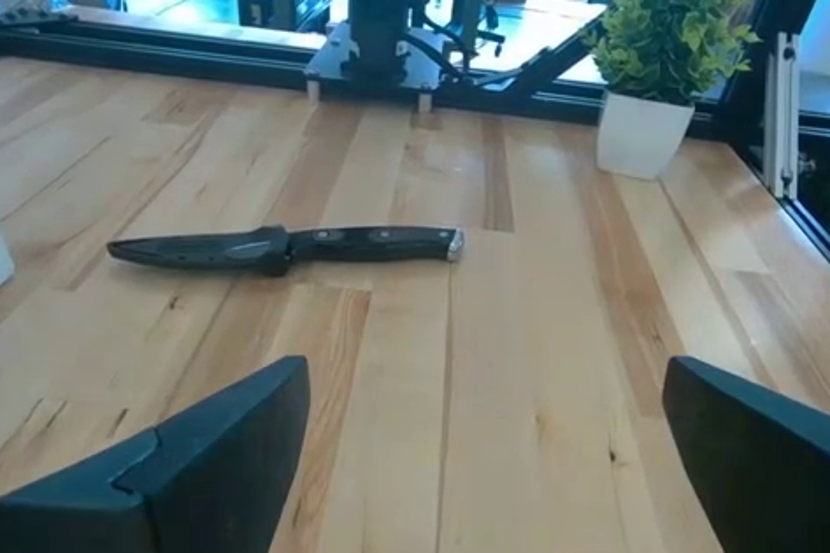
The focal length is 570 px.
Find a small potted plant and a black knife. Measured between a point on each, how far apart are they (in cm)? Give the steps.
Small potted plant: pixel (671, 43), depth ≈ 40.7 cm
Black knife: pixel (260, 251), depth ≈ 31.9 cm
Offset across the image ≈ 30.8 cm
Depth offset = 40.7 - 31.9 = 8.8 cm
Distance = sqrt(offset across the image^2 + depth offset^2) = sqrt(30.8^2 + 8.8^2) = 32.0 cm
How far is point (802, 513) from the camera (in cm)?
7.2
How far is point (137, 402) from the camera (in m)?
0.246
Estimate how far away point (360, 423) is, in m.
0.252
